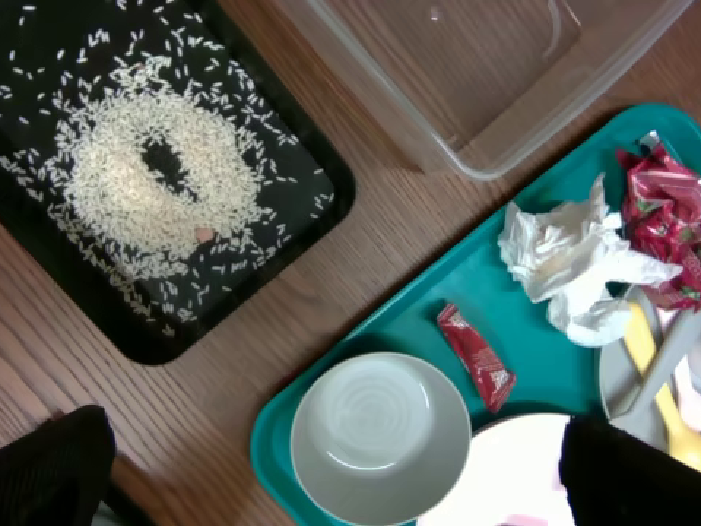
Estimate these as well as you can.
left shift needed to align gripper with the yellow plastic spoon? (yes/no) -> No.
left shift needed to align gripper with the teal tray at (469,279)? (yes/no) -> No.
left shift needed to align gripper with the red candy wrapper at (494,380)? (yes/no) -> No.
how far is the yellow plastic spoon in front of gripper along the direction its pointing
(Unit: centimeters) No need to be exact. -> Ignoring sideways offset, the yellow plastic spoon is ahead of the fingertips along the tool axis by 19 cm.
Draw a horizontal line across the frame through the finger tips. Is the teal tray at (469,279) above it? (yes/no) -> Yes.
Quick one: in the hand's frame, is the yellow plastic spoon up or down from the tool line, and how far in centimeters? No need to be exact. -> Aligning the fingers with the yellow plastic spoon, as seen in the wrist camera, takes a vertical move of 21 cm down.
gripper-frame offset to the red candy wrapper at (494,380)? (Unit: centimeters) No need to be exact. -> The hand-frame displacement from the fingertips to the red candy wrapper at (494,380) is 11 cm right, 16 cm down and 20 cm forward.
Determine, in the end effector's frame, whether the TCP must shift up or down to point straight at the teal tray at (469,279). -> In the gripper frame, pointing straight at the teal tray at (469,279) requires the gripper to move down.
